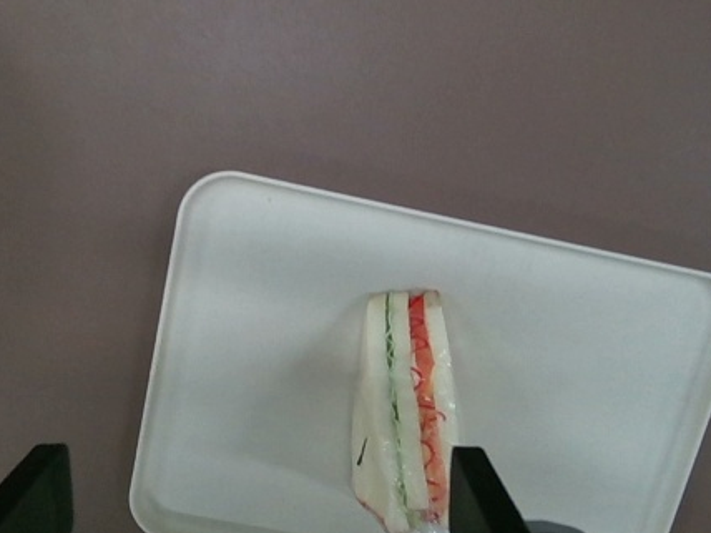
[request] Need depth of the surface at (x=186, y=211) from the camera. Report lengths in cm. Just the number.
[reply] 40.5
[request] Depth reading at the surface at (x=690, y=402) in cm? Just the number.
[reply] 46.0
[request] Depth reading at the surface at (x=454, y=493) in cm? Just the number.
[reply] 14.2
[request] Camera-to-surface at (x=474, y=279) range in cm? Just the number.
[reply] 43.2
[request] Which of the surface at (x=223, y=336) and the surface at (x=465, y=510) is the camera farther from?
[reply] surface at (x=223, y=336)
